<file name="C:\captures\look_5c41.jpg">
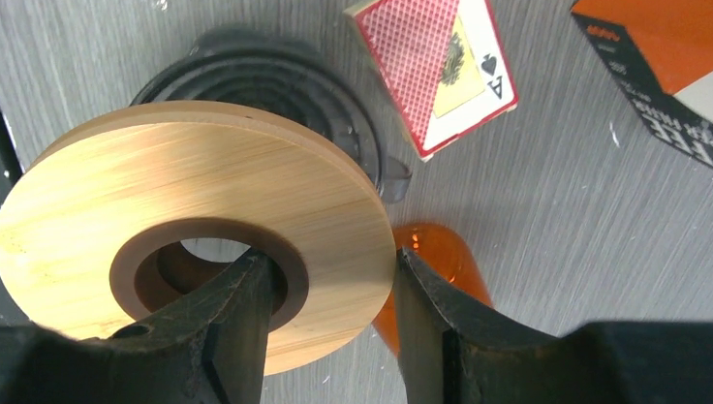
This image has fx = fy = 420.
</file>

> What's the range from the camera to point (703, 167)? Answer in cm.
approx. 34.0 centimeters
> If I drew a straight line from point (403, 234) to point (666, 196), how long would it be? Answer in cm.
approx. 22.9 centimeters
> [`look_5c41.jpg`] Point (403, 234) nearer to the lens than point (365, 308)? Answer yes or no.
no
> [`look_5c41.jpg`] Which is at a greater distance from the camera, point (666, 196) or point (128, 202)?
point (666, 196)
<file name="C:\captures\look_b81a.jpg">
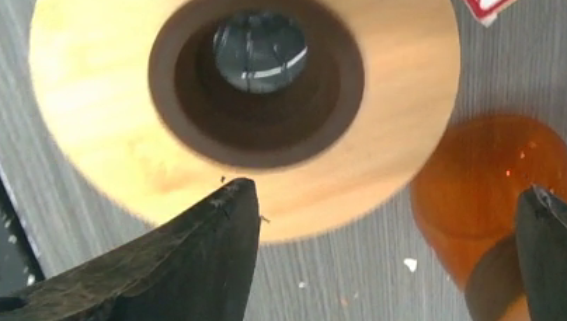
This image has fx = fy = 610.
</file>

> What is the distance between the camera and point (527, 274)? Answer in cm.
approx. 12.9 centimeters
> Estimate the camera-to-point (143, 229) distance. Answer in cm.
approx. 32.8 centimeters
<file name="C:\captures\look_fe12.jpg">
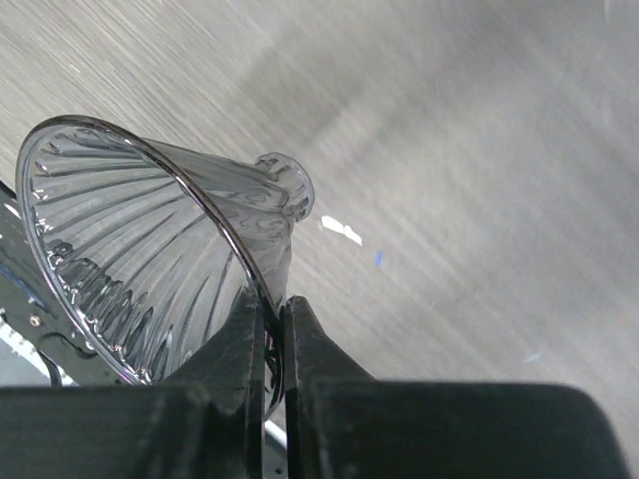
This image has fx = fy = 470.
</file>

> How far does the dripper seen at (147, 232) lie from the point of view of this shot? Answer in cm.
approx. 17.6 centimeters
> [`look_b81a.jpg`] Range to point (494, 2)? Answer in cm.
approx. 24.1 centimeters
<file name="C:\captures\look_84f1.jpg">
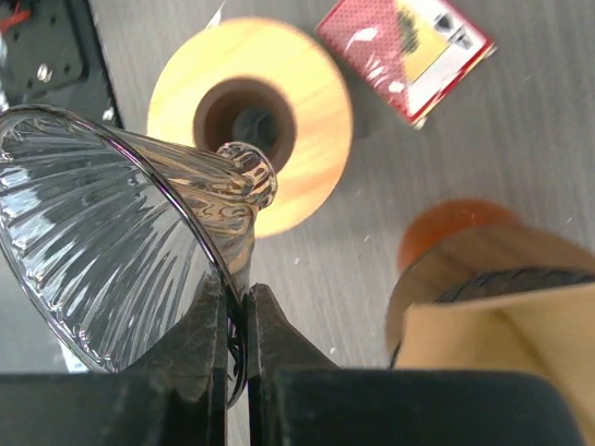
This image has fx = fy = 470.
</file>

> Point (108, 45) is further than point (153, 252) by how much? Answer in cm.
approx. 19.1 centimeters
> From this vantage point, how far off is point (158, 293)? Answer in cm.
approx. 18.2 centimeters
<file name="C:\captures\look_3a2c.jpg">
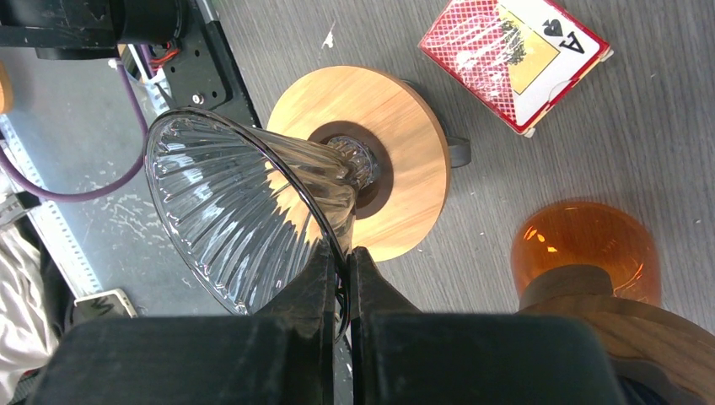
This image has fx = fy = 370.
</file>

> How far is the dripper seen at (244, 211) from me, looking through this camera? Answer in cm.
approx. 18.2 centimeters
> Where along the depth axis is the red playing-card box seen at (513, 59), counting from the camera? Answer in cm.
approx. 22.2 centimeters
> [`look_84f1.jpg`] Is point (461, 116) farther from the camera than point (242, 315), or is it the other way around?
point (461, 116)
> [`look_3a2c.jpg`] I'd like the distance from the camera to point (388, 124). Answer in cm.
approx. 19.5 centimeters
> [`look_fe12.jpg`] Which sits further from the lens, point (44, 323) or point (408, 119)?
point (44, 323)
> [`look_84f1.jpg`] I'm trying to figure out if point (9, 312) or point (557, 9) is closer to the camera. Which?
point (557, 9)
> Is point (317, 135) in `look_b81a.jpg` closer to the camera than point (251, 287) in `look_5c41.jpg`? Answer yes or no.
no
